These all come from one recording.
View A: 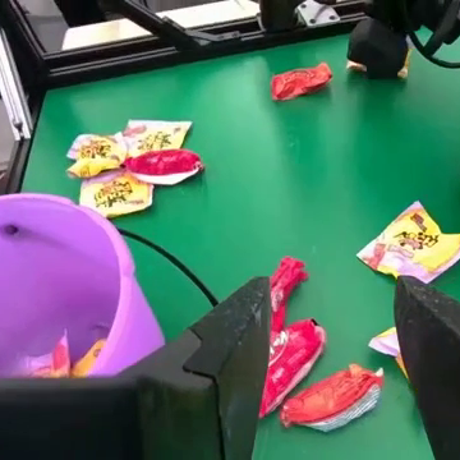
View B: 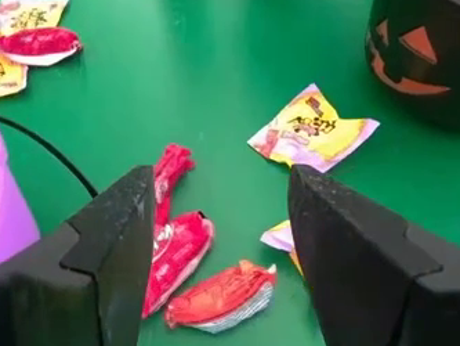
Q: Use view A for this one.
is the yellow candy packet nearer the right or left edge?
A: right
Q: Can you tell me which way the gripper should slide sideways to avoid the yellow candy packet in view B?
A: left
